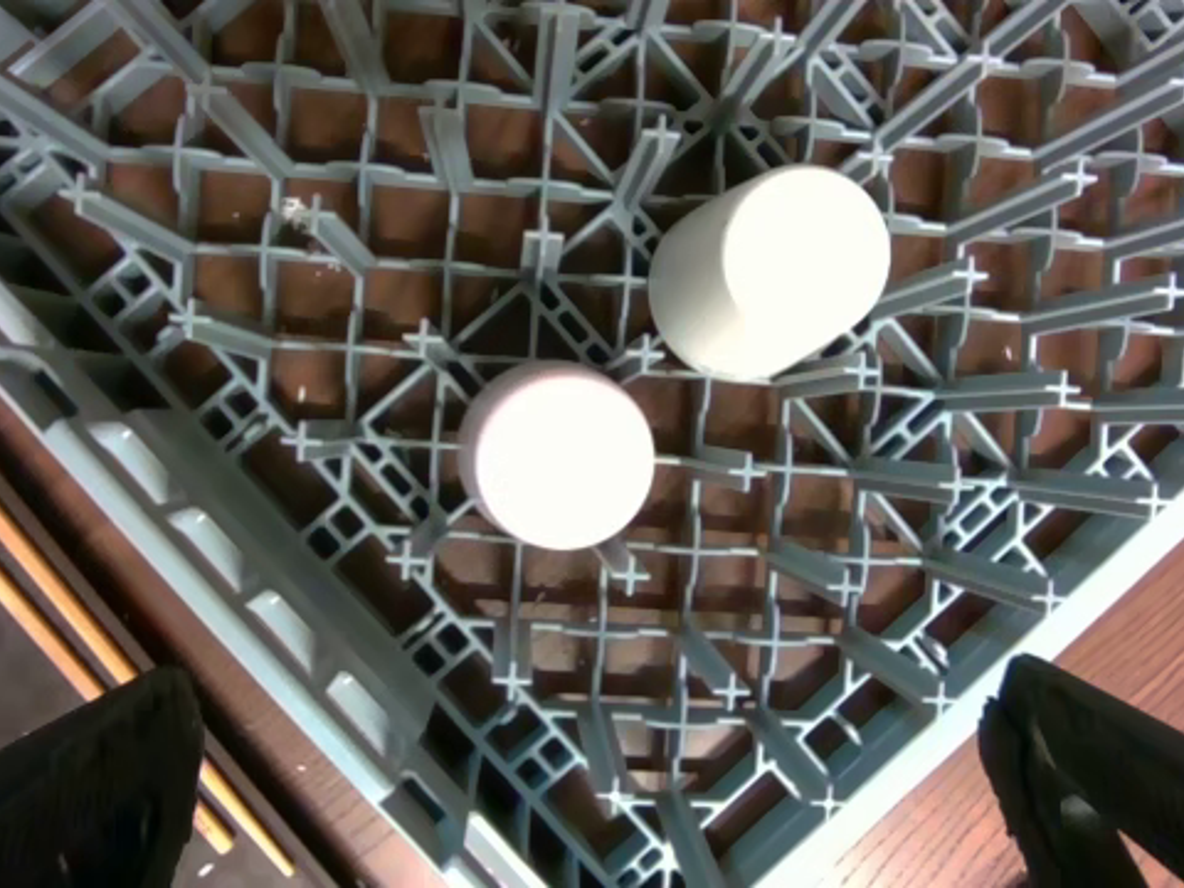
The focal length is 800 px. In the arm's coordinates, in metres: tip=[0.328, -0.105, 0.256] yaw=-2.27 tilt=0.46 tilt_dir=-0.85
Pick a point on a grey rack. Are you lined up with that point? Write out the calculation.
Grey rack: pixel (1111, 151)
Spot straight below the gripper: (539, 536)
Offset right in the picture ≈ 0.256 m
Offset up in the picture ≈ 0.174 m
Picture right, in the arm's axes = (cos(yaw), sin(yaw)) = (cos(-2.27), sin(-2.27)) = (-0.644, -0.765)
Picture up, in the arm's axes = (-sin(yaw), cos(yaw)) = (0.765, -0.644)
Move = offset right * picture right + offset up * picture up = 0.256 * (-0.644, -0.765) + 0.174 * (0.765, -0.644) = (-0.032, -0.308) m
Goal = tip + move = (0.328, -0.105) + (-0.032, -0.308) = (0.296, -0.413) m
Distance to move = sqrt((-0.032)^2 + (-0.308)^2) = 0.310 m
Lined up (within 0.02 m)? 0.310 >= 0.02, so no
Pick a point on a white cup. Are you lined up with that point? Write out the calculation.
White cup: pixel (770, 262)
Spot straight below the gripper: (539, 536)
Offset right in the picture ≈ 0.072 m
Offset up in the picture ≈ 0.097 m
Picture right, in the arm's axes = (cos(yaw), sin(yaw)) = (cos(-2.27), sin(-2.27)) = (-0.644, -0.765)
Picture up, in the arm's axes = (-sin(yaw), cos(yaw)) = (0.765, -0.644)
Move = offset right * picture right + offset up * picture up = 0.072 * (-0.644, -0.765) + 0.097 * (0.765, -0.644) = (0.028, -0.118) m
Goal = tip + move = (0.328, -0.105) + (0.028, -0.118) = (0.356, -0.223) m
Distance to move = sqrt(0.028^2 + (-0.118)^2) = 0.121 m
Lined up (within 0.02 m)? 0.121 >= 0.02, so no
